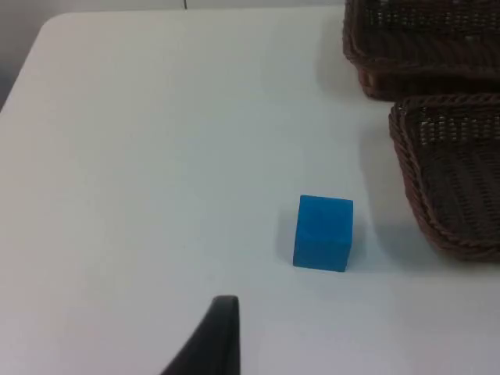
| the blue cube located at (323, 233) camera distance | 41.9 centimetres |
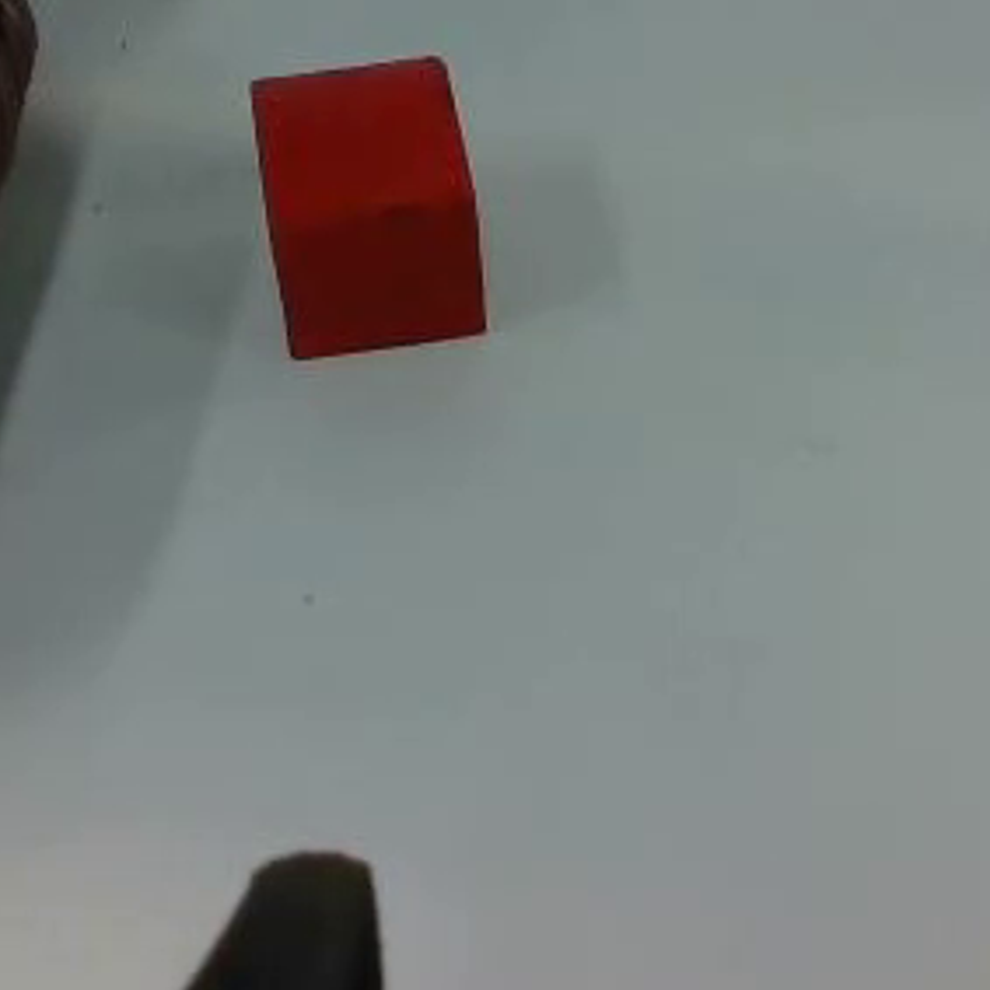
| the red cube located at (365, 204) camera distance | 47.8 centimetres |
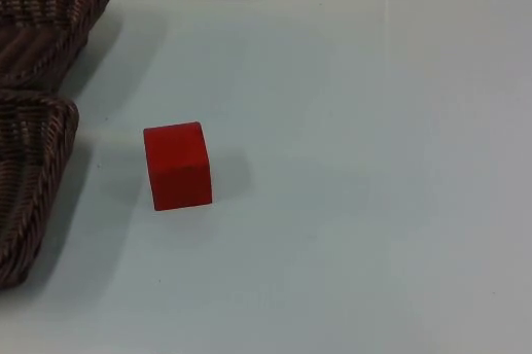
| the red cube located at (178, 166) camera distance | 47.7 centimetres |
